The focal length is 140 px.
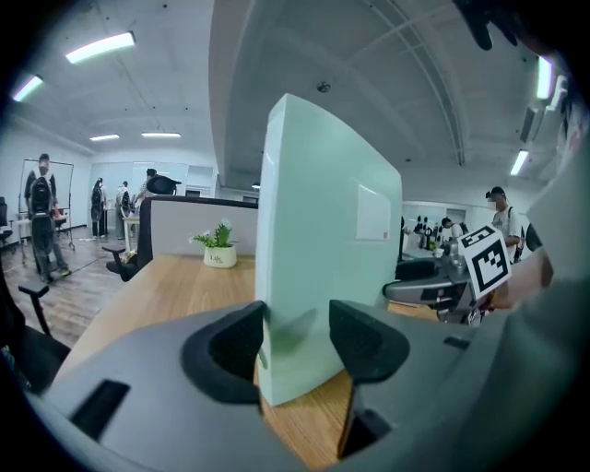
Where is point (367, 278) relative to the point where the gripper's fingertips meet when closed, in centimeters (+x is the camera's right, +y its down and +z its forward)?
(6.3, -0.8, 1.6)

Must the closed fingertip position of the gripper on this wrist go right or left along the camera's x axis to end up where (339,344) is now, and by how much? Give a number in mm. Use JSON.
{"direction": "right", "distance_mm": 20}

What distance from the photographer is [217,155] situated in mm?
2619

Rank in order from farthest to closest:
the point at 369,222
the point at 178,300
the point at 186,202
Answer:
1. the point at 186,202
2. the point at 178,300
3. the point at 369,222

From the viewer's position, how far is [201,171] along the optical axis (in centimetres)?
389.4

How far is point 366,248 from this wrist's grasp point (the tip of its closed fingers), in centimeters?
7.1

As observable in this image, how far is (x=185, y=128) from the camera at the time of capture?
2.76 metres

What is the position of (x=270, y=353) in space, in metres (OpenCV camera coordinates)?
(-0.021, 0.101, 0.094)

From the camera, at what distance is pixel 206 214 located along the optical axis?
54.0cm

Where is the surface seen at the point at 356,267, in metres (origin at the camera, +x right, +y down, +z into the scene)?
(0.054, 0.031, 0.117)

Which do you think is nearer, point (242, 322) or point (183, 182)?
point (242, 322)

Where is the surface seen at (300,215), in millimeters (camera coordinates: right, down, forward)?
(3, -13, 93)

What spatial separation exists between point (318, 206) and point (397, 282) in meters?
0.17

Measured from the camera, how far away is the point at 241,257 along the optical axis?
614mm

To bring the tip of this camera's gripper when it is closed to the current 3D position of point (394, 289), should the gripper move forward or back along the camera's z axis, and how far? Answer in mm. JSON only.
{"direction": "forward", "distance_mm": 52}

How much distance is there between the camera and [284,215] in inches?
3.51

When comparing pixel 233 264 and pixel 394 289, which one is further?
pixel 233 264

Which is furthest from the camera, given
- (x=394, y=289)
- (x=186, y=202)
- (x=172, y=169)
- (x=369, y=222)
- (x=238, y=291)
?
(x=172, y=169)

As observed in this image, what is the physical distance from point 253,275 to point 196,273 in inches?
7.54

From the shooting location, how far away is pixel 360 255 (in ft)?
0.39

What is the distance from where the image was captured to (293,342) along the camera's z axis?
0.321ft

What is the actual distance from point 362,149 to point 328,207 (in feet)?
0.25

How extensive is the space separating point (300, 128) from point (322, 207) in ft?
0.20

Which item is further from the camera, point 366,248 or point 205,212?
point 205,212

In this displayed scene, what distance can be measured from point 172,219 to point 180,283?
0.32m

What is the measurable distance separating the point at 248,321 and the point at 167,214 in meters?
0.66

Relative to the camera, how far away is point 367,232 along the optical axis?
121mm
